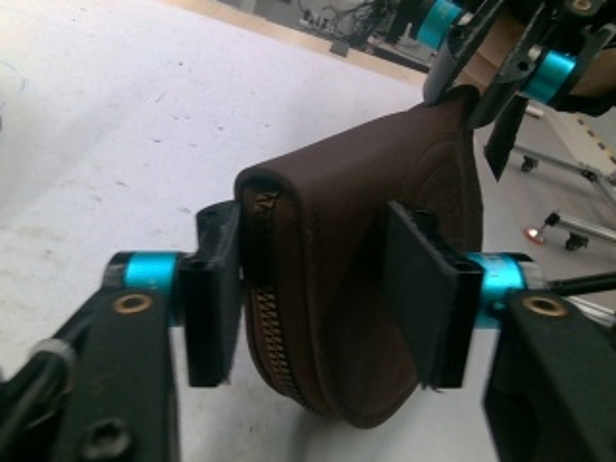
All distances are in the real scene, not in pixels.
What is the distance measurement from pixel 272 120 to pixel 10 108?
148 millimetres

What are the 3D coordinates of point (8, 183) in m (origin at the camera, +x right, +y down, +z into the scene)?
(-0.126, -0.020, 0.166)

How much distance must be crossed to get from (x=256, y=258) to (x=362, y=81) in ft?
1.06

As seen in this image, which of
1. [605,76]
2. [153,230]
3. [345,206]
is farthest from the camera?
[605,76]

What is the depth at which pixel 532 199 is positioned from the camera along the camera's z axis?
1791mm

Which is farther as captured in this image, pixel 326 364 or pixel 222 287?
pixel 326 364

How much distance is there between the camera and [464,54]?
132 mm

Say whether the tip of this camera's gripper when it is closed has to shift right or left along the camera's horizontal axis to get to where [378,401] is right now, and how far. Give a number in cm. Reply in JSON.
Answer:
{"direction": "right", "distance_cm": 1.8}

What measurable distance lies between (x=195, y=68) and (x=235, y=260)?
0.831 ft

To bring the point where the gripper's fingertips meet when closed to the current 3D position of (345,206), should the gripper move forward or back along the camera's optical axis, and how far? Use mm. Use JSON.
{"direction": "back", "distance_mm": 18}

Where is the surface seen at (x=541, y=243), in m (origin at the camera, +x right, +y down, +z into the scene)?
(0.841, 0.045, 1.571)

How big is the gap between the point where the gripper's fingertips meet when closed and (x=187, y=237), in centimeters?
8.1

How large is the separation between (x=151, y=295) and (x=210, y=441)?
74 mm

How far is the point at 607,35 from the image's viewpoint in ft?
0.47

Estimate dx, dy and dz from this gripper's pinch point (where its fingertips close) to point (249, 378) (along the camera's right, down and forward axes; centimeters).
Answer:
(-2.0, 4.2, 2.5)

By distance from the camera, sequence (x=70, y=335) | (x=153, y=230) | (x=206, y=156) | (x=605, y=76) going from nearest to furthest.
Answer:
(x=70, y=335) → (x=153, y=230) → (x=206, y=156) → (x=605, y=76)

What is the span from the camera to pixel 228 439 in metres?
0.12

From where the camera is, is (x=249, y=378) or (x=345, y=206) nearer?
(x=345, y=206)

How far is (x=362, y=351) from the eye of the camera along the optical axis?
105 mm

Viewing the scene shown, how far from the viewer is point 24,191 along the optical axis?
0.17 meters

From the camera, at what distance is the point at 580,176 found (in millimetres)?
2143

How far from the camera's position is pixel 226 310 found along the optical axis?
0.259 feet

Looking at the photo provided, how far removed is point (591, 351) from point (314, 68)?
348 millimetres

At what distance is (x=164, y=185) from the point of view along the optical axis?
195mm

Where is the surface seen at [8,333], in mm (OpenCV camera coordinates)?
(-93, 32, 123)

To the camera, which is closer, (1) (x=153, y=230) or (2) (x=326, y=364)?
(2) (x=326, y=364)

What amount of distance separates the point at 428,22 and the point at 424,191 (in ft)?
0.21
